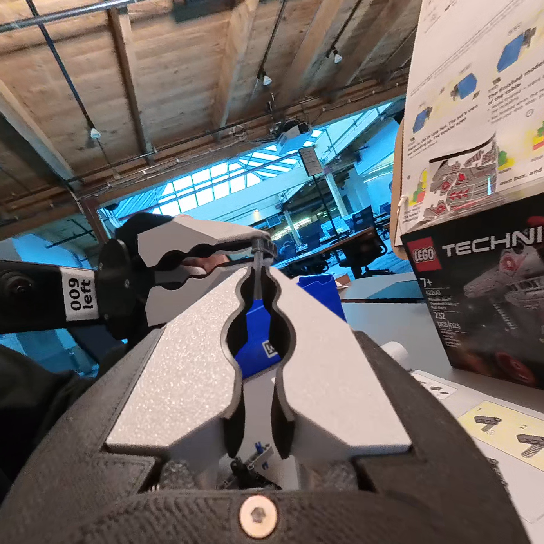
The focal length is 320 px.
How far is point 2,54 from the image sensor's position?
109.53 inches

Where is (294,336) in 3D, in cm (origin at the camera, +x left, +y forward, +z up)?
(-0.6, 9.1, -2.0)

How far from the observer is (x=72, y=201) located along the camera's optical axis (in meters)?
4.891

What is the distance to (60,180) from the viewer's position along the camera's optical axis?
15.500 feet

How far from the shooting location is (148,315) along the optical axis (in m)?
0.206

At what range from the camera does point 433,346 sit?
37.0 cm

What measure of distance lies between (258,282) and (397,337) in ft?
1.183

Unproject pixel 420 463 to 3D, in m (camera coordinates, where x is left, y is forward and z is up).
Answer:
(-0.029, 0.059, -0.037)

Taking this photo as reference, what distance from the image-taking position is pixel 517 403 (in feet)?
0.756

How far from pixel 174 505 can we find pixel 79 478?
0.021 m

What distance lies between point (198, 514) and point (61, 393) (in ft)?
1.364

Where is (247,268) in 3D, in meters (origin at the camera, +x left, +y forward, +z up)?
(0.010, 0.126, 0.000)

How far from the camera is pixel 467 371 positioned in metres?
0.294

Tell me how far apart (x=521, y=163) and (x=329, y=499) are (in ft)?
1.288

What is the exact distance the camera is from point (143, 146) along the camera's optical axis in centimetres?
486.2

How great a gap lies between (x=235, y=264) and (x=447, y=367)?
262 mm

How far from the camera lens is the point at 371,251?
390.3 cm
